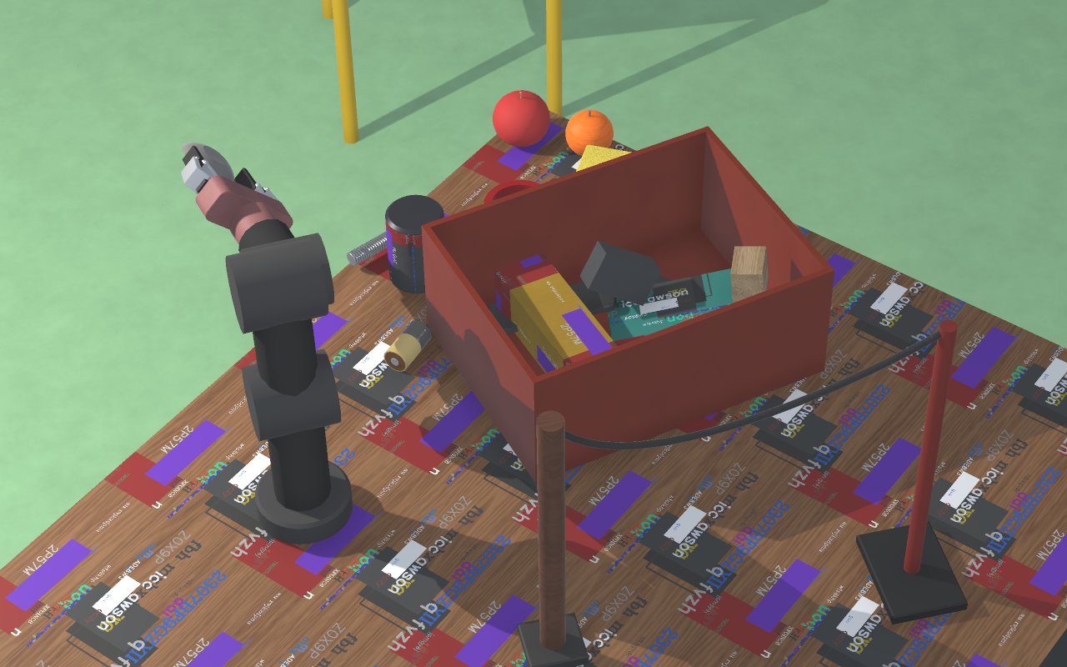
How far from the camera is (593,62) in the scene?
4636 millimetres

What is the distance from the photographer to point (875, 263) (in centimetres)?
313.8

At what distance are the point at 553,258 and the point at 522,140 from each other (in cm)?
25.3

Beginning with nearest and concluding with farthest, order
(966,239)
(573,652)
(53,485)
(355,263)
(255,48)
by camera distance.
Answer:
(573,652), (355,263), (53,485), (966,239), (255,48)

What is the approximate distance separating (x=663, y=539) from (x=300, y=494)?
1.384 ft

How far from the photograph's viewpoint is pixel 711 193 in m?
3.115

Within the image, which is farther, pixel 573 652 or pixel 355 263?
pixel 355 263

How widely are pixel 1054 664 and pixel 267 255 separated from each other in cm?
95.9

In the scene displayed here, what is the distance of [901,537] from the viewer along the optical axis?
9.161ft

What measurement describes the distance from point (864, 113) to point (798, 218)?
323 mm

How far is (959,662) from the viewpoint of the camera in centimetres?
268.3

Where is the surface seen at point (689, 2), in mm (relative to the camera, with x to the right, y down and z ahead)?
(306, -649, 4766)

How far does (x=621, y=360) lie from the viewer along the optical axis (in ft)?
9.202

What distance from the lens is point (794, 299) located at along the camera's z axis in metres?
2.884

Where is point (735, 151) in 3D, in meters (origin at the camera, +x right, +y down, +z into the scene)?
(0.369, -0.333, 4.447)

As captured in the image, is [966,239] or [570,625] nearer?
[570,625]

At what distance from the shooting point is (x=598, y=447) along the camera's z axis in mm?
2483
